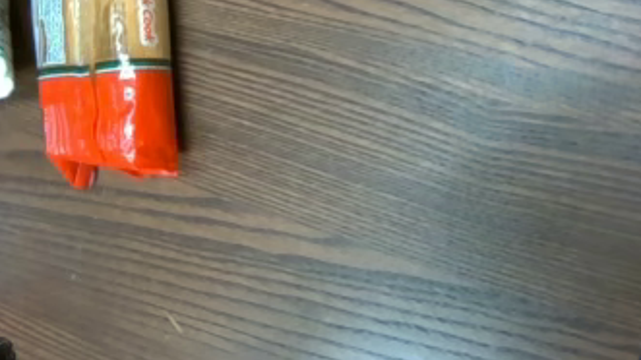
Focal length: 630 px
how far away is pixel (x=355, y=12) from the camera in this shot About 0.317 metres from the camera.
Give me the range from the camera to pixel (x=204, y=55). 0.351 metres.
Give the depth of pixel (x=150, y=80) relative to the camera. Close to 0.334 metres.
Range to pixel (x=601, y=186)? The camera is 0.289 metres from pixel (x=601, y=186).
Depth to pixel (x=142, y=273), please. 0.388 metres from the camera.
